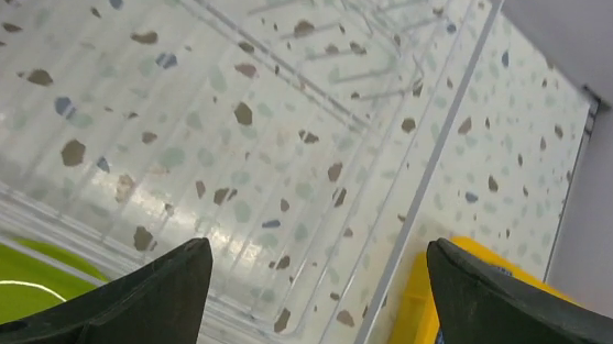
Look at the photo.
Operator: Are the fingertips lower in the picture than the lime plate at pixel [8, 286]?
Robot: No.
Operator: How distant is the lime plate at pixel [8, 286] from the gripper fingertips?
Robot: Distance is 237 millimetres.
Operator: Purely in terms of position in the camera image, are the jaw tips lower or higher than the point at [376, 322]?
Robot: In the camera image, the jaw tips appear higher than the point at [376, 322].
